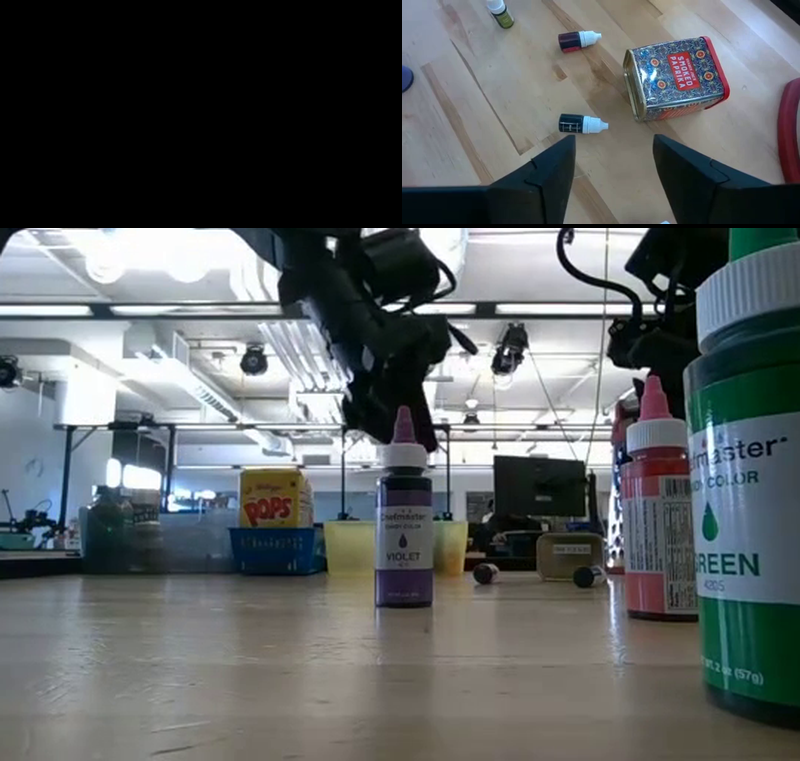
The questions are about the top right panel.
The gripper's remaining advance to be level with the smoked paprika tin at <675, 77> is 3 in.
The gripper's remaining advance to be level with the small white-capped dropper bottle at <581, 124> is 3 in.
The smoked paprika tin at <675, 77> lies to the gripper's right.
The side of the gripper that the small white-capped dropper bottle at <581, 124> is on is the left.
